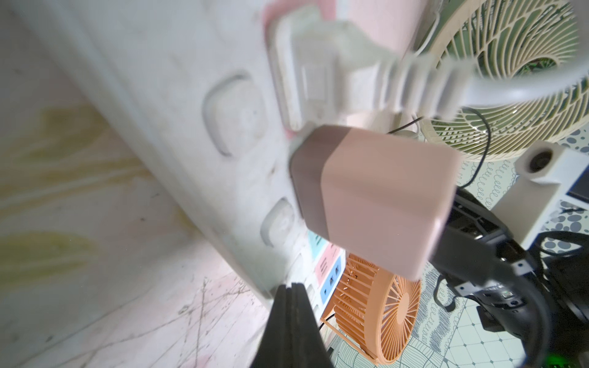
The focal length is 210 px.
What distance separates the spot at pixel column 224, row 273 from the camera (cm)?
10.3

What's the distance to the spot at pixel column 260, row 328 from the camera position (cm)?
15.7

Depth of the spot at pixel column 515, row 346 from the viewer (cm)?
51.5

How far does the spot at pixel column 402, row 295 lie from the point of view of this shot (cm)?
25.9

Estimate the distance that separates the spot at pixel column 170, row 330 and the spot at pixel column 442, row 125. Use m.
0.373

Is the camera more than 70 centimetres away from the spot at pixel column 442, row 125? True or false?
false

